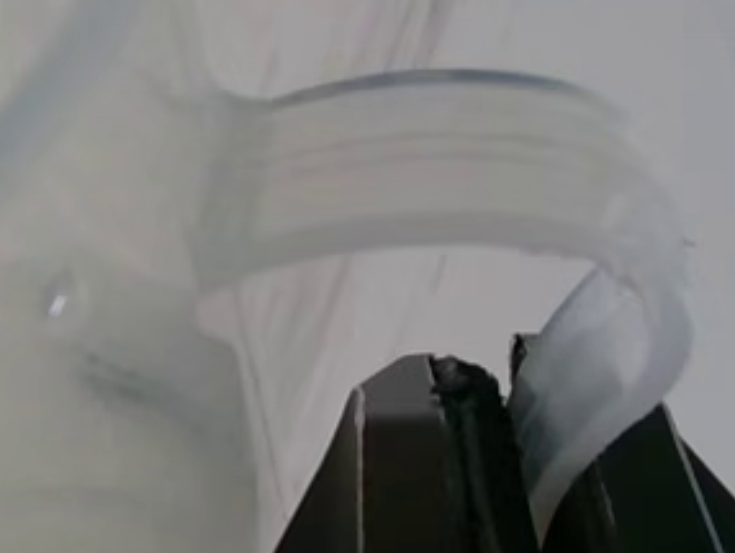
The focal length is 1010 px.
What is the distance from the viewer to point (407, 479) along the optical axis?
0.07 metres

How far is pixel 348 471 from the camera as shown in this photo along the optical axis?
6.8 centimetres

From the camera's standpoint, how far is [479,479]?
68 millimetres

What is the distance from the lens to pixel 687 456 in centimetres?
6.8

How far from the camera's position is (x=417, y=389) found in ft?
0.25

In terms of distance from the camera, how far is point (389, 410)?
73 mm

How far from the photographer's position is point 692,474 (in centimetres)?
6.6
